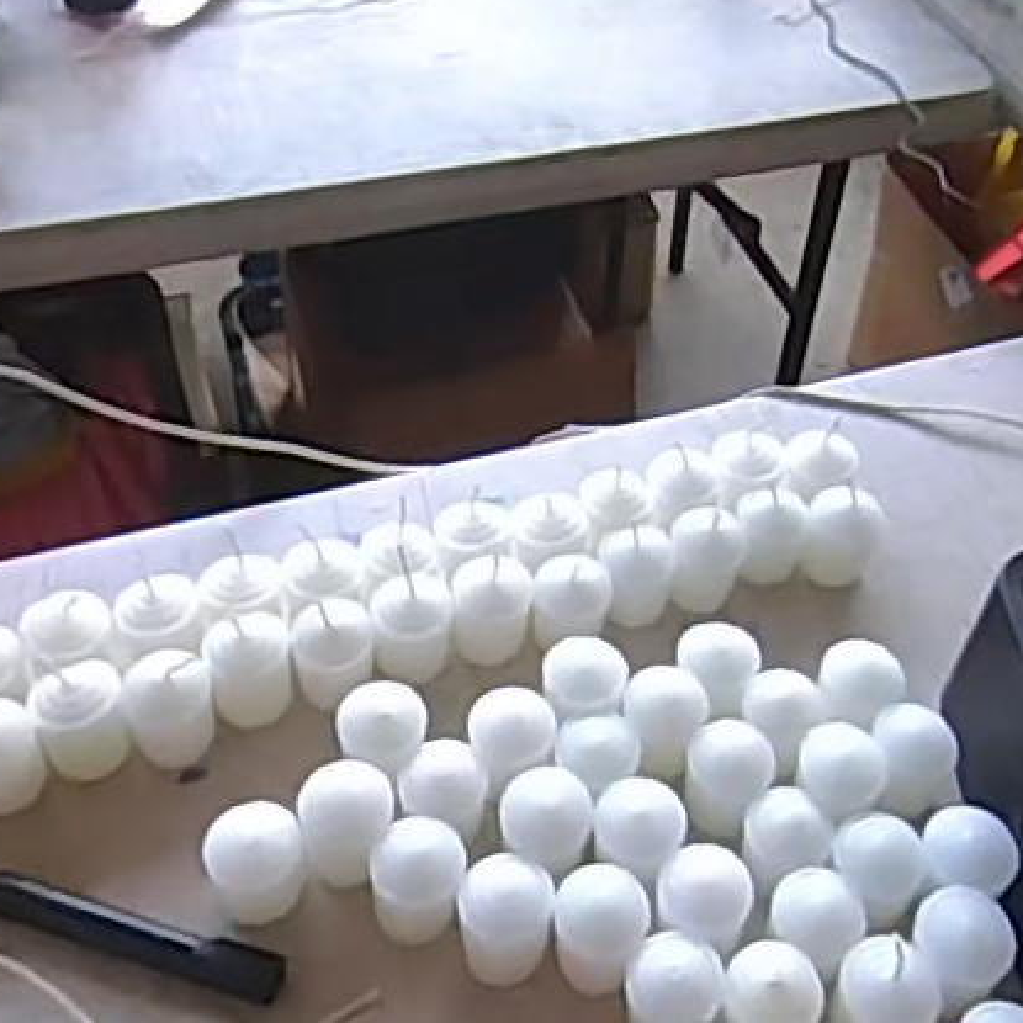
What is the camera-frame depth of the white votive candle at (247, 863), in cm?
58.4
